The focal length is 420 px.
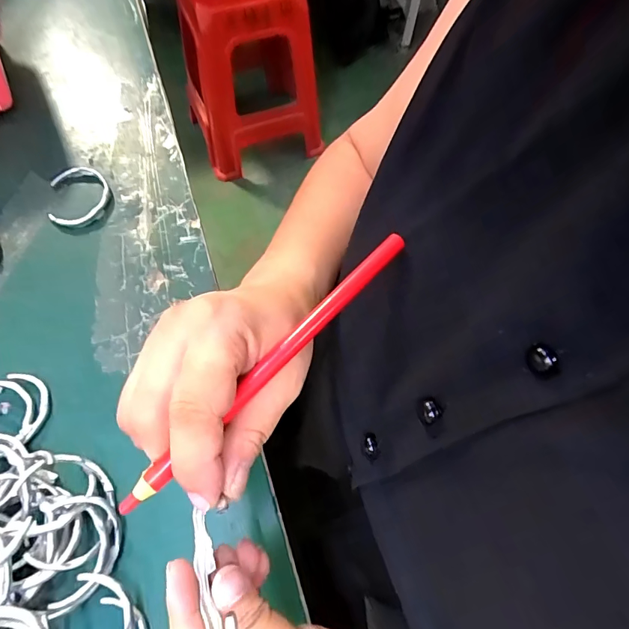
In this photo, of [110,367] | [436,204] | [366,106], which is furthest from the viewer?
[366,106]

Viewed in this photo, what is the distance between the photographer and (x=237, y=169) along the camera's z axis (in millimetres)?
1341

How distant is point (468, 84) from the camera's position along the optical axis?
195 mm

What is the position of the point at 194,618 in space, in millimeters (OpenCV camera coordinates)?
(-50, 126, 173)

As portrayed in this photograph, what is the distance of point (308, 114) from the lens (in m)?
1.260

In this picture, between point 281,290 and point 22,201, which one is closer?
point 281,290

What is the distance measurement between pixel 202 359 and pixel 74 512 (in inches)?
7.04

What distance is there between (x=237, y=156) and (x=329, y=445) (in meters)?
1.197

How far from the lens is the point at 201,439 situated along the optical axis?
153 millimetres

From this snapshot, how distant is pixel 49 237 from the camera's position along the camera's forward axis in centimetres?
37.3

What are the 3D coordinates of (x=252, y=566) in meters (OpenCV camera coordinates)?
(-0.031, 0.125, 0.206)

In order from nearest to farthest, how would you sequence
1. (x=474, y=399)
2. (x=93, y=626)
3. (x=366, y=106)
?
(x=474, y=399) < (x=93, y=626) < (x=366, y=106)

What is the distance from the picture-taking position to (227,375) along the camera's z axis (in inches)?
6.31

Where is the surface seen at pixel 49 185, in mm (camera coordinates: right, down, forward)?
(-253, -123, 397)

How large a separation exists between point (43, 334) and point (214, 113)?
3.651 feet

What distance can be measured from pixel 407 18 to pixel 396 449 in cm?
200.0

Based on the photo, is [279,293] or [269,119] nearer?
[279,293]

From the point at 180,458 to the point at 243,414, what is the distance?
0.032 meters

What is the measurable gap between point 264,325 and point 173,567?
0.116m

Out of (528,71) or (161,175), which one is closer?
(528,71)

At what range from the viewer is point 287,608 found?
28.4cm

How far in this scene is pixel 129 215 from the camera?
387 mm

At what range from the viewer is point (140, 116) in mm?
442
